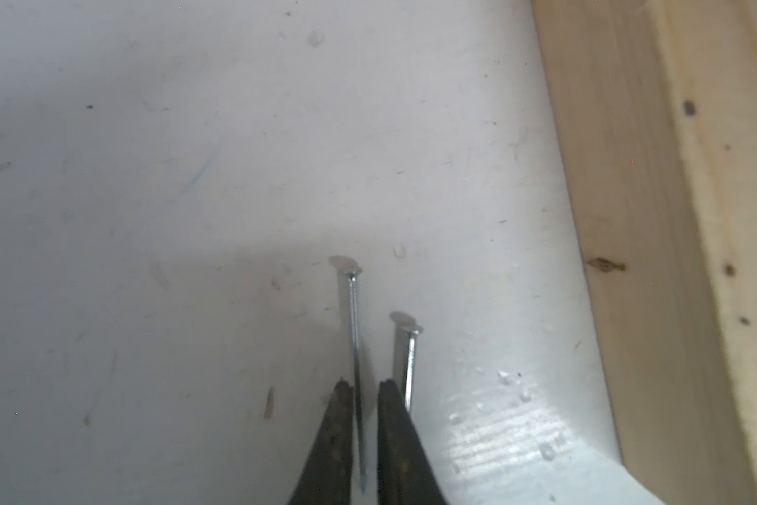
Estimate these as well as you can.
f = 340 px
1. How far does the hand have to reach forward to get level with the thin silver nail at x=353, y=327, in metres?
approx. 0.015 metres
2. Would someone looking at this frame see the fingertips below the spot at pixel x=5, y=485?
no
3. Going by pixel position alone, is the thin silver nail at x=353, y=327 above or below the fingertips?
above
